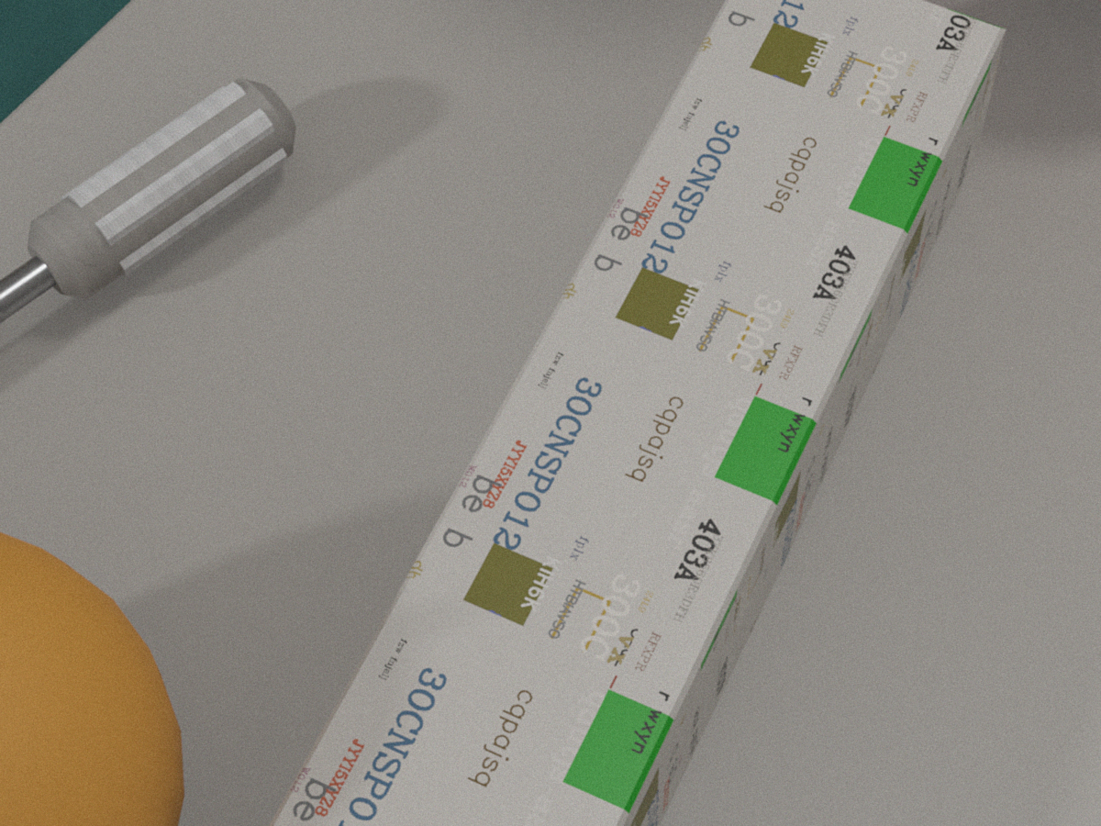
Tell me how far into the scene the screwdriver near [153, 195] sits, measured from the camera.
about 398 mm
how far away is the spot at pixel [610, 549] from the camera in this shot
about 340 mm
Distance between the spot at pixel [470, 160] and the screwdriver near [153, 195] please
about 57 mm
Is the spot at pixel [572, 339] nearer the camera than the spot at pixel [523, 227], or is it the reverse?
the spot at pixel [572, 339]
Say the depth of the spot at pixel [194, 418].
about 396 mm
